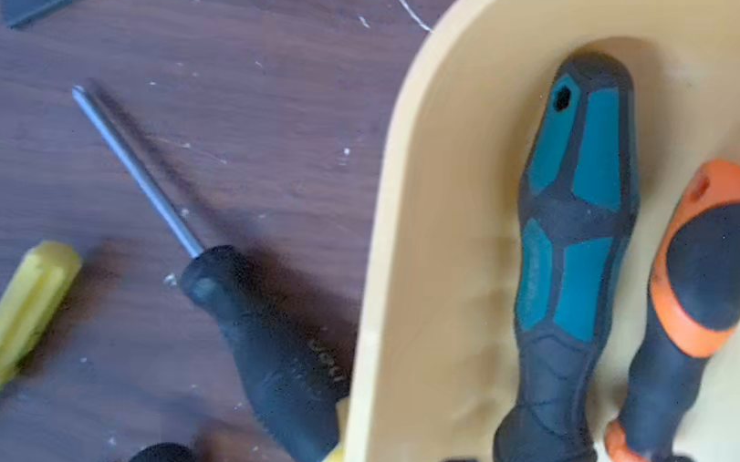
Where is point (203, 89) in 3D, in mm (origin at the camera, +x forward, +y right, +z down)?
(261, -61, -53)

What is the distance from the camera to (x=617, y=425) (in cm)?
15.7

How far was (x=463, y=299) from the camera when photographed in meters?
0.164

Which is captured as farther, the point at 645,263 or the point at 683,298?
the point at 645,263

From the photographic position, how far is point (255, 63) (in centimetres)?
24.7

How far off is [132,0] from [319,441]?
0.186 metres

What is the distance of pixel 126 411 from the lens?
0.936 feet

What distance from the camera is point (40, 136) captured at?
1.018ft

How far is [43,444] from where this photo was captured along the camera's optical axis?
0.310m

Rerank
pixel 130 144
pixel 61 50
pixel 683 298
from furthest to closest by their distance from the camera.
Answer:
pixel 61 50
pixel 130 144
pixel 683 298

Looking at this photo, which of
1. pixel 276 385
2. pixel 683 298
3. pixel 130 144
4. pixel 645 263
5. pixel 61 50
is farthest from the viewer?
pixel 61 50

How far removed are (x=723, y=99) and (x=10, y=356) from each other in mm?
288

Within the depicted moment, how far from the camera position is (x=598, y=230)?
145 mm

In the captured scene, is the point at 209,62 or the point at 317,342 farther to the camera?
the point at 209,62

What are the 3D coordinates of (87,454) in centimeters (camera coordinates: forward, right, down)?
(29.7, -10.5, 8.0)

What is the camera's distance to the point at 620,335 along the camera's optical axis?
0.172 m

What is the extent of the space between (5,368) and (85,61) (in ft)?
0.393

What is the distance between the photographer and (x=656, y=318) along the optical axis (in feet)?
0.464

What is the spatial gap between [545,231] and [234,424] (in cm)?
15.2

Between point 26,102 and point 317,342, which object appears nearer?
point 317,342

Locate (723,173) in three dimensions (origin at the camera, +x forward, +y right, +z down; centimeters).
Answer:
(13.2, 8.5, -1.2)

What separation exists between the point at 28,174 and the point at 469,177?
23.1 centimetres

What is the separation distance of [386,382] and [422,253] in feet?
0.090
